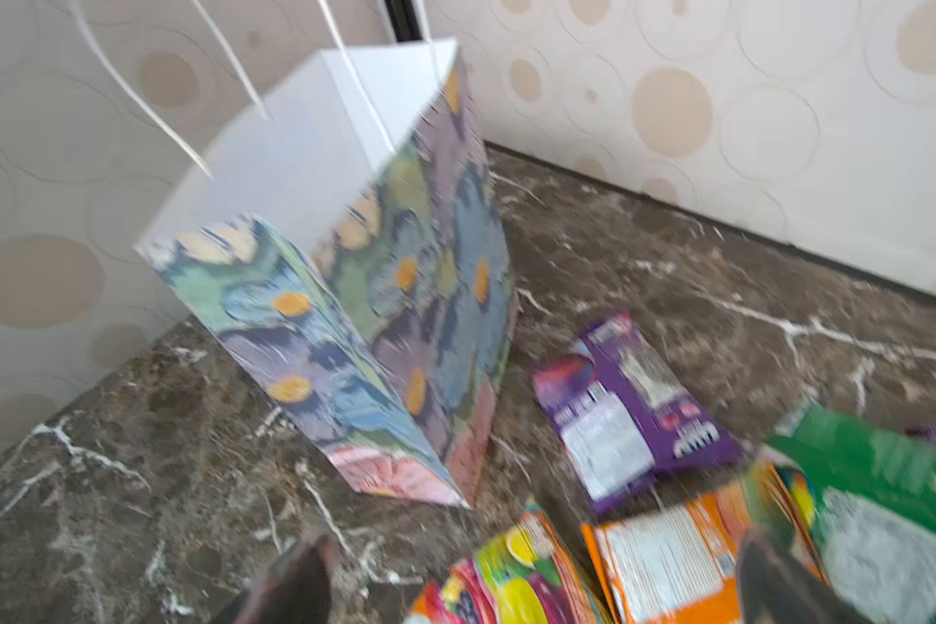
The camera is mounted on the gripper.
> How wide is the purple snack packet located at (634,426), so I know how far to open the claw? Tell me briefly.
Approximately 111 millimeters.
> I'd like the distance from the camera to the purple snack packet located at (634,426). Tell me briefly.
It's 380 millimeters away.
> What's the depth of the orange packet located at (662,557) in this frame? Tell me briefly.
Looks like 318 millimeters.
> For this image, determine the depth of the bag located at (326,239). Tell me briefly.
That's 203 millimeters.
